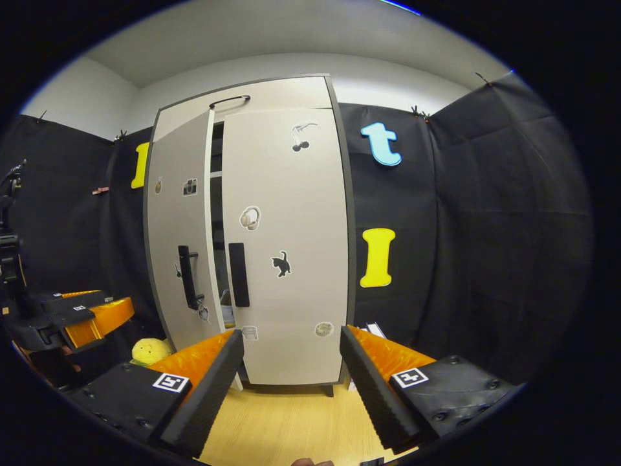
Input: What's the distance to the shoe cabinet @ x=259, y=226 from the camera position? Reply in plain English.
Output: By my estimate, the shoe cabinet @ x=259, y=226 is 16.3 inches from the camera.
Input: Camera distance of the surface at x=281, y=270? Reply in plain English.
Output: The camera depth at the surface at x=281, y=270 is 16.5 inches.
Input: quick q: the surface at x=366, y=207 farther from cam than the surface at x=284, y=139? Write 1 for yes and 0 for no.
Output: 1
Input: So how far away from us is the surface at x=283, y=101 in this picture? Reply in plain English.
Output: The depth of the surface at x=283, y=101 is 16.9 inches.
Input: quick q: the surface at x=323, y=279 under 40 inches from the cam? Write 1 for yes and 0 for no.
Output: 1
